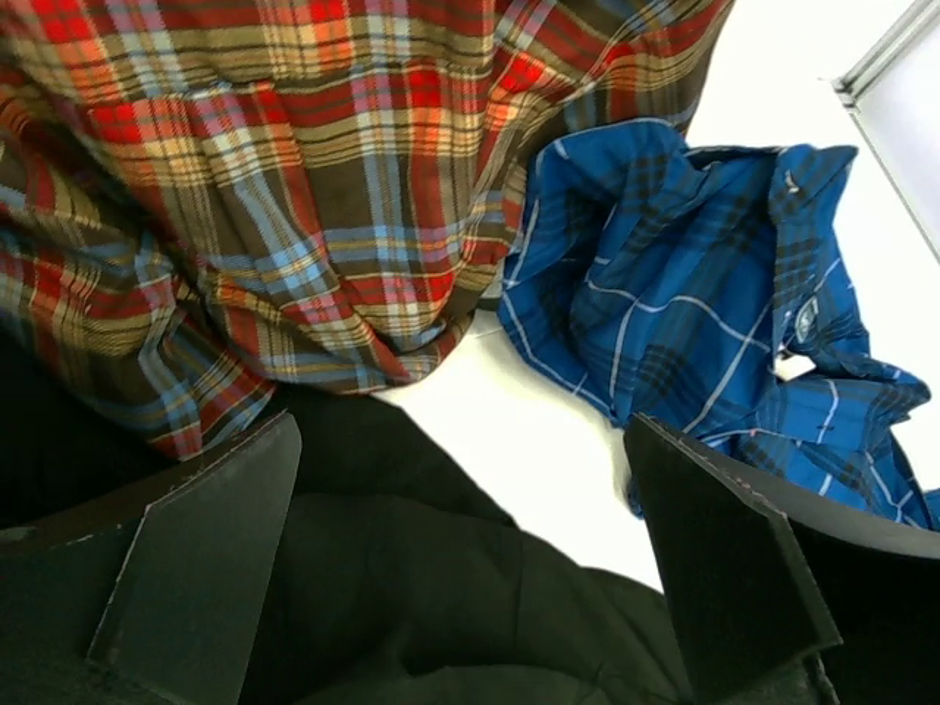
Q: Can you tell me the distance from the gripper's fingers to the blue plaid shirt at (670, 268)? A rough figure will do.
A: 27 cm
